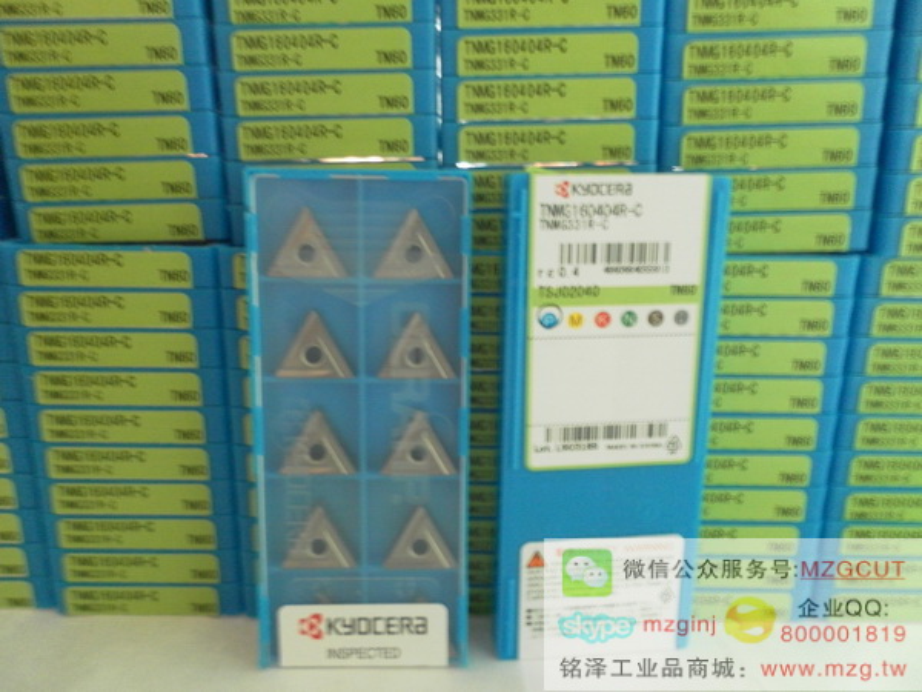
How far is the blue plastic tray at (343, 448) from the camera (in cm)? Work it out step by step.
Endpoints: (358, 170), (355, 665)
Physical size ≈ 10.3 cm
Size in the image = √((358 − 355)² + (665 − 170)²) = 495 px
Focal length ≈ 750 px
Depth = focal length × physical size ÷ size in the image = 750 × 10.3 ÷ 495 = 15.6 cm
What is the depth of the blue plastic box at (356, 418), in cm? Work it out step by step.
Endpoints: (356, 171), (356, 665)
Physical size ≈ 10.3 cm
Size in the image = 665 − 171 = 494 px
Depth = focal length × physical size ÷ size in the image = 750 × 10.3 ÷ 494 = 15.6 cm
